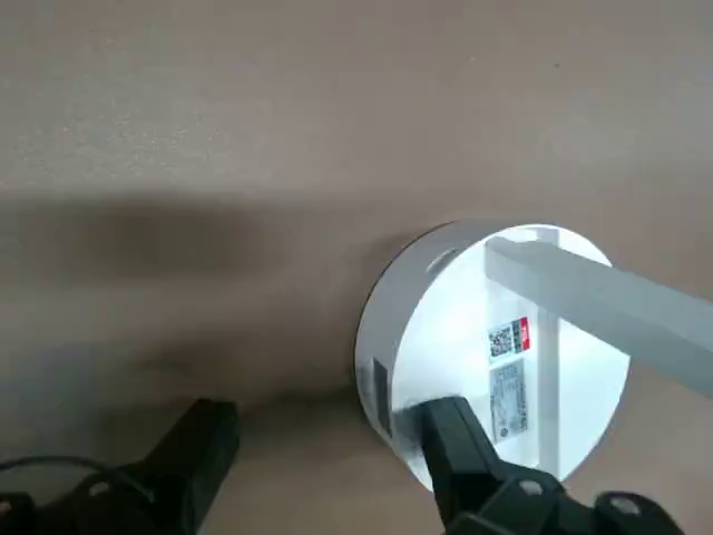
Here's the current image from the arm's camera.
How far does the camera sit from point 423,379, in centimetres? 15.2 centimetres
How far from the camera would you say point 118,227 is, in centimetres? 14.3 centimetres
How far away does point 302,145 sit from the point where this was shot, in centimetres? 16.1 centimetres
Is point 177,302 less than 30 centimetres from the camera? yep
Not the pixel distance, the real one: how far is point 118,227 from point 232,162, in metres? 0.044 metres
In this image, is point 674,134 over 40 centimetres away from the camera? nope
